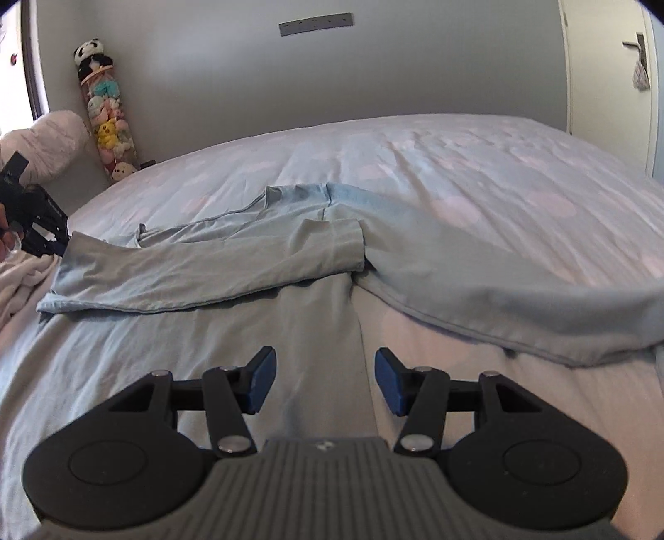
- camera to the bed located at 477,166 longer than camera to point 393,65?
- No
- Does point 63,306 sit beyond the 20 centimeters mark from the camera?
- Yes
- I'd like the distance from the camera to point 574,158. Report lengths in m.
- Looks like 0.469 meters.
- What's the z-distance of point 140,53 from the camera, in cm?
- It's 139.5 centimeters away.
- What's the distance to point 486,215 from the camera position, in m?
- I'd estimate 0.312 meters.
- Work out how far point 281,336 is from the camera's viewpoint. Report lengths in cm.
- Close to 21.6 centimeters.
